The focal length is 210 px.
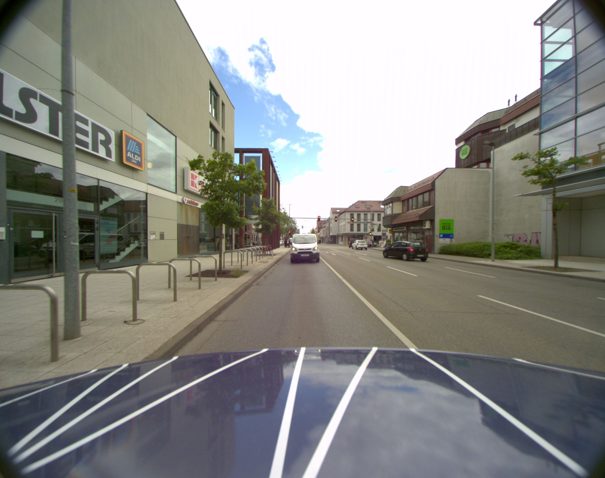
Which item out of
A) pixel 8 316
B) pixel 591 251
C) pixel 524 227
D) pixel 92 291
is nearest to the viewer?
pixel 8 316

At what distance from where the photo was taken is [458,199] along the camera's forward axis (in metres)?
22.1

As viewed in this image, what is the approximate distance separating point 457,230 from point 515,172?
688 cm

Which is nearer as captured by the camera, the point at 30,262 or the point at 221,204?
the point at 221,204

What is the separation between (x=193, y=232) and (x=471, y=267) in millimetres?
18211

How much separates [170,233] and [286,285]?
951 centimetres

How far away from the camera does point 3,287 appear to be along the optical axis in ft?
19.2

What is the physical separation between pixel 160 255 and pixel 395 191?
29.5 metres

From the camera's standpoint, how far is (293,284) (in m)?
7.83

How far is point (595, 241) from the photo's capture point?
13530 millimetres

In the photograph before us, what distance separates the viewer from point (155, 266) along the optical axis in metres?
11.4

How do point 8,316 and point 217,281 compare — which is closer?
point 8,316

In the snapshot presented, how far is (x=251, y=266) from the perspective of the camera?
1221 centimetres

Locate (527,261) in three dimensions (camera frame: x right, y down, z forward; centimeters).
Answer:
(1388, 127, 1319)

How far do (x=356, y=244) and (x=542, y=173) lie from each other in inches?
890

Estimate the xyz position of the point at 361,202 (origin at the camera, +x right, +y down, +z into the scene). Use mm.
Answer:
(18766, -12544, 68992)

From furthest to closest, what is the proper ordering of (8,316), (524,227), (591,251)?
(524,227) > (591,251) > (8,316)

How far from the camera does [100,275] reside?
27.7ft

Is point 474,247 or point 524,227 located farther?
point 524,227

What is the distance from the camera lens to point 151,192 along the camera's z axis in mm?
11448

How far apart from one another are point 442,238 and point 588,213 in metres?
9.43

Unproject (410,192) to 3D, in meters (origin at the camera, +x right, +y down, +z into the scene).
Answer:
(13.41, -6.13, 26.63)

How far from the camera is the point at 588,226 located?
13.8 m
